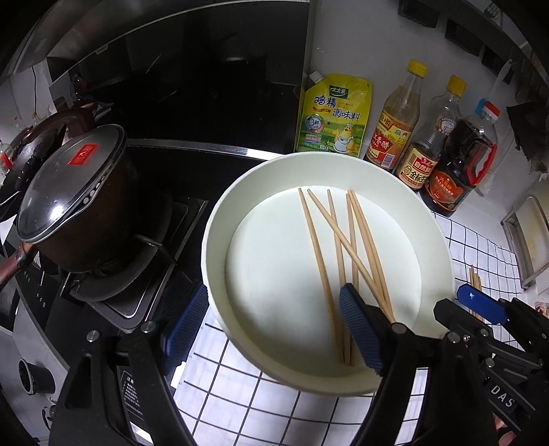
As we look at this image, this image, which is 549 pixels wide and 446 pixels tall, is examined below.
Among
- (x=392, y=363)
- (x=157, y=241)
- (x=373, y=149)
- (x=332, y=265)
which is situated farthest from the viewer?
(x=373, y=149)

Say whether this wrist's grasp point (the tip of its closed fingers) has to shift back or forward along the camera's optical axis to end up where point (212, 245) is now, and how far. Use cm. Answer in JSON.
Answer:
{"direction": "forward", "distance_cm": 7.4}

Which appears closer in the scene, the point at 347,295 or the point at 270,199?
the point at 347,295

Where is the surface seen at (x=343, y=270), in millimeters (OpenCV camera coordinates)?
(82, 47, 237)

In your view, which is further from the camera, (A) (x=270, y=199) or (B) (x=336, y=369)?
(A) (x=270, y=199)

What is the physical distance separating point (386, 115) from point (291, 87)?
160 mm

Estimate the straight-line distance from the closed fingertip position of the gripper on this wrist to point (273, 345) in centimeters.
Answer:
10.1

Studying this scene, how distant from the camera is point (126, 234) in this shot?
20.2cm

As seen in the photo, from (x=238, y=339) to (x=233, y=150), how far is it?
348mm

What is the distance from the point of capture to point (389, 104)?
0.846ft

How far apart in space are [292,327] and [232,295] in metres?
0.072

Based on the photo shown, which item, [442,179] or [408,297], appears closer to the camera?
[408,297]

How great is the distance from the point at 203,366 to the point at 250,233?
0.567ft

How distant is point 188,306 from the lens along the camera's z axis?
86 millimetres

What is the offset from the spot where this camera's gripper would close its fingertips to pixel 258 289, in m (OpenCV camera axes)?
(-0.016, 0.030, 0.093)

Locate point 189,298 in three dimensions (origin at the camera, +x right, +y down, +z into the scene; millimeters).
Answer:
(-40, 33, 92)

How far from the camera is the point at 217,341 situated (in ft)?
0.678

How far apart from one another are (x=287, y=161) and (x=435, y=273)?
0.814 ft

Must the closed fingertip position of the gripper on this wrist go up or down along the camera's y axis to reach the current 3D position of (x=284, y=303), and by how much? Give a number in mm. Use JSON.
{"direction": "down", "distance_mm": 43}

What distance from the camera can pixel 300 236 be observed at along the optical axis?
0.865 feet

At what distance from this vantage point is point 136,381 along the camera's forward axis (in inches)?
1.63

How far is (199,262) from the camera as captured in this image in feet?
0.867

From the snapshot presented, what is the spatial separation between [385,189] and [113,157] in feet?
1.132

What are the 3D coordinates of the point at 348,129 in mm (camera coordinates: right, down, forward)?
(139, -187, 342)

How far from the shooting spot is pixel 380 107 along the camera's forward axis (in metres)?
0.307

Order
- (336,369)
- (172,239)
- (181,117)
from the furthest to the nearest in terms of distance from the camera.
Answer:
(181,117), (172,239), (336,369)

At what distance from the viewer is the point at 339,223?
277 millimetres
